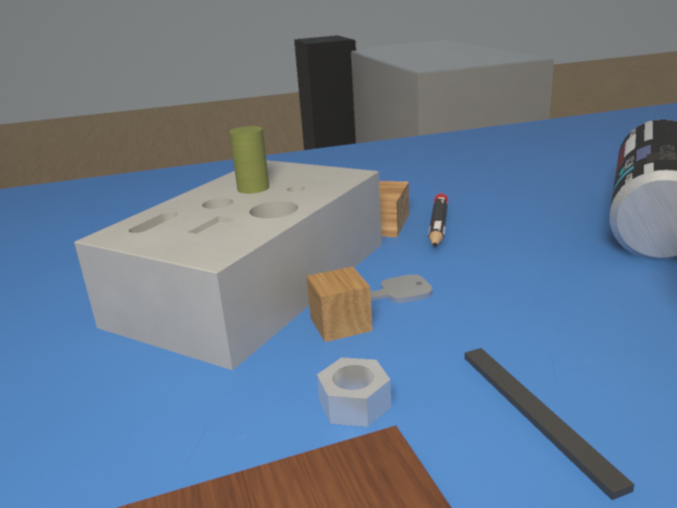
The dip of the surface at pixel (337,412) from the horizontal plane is 90 degrees.
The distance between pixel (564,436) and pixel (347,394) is 79 mm.
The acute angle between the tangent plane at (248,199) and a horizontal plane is 0 degrees.
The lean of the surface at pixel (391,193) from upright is 90 degrees.
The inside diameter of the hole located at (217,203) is 17 mm.
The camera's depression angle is 24 degrees.
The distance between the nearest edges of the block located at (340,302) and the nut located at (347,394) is 35 mm.
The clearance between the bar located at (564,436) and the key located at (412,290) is 57 mm.
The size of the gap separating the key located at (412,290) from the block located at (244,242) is 9 mm.
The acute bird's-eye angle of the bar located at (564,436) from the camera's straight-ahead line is 19 degrees.
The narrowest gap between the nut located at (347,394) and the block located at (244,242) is 48 mm.
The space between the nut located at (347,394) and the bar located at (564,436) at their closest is 43 mm.
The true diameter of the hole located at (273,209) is 26 mm.
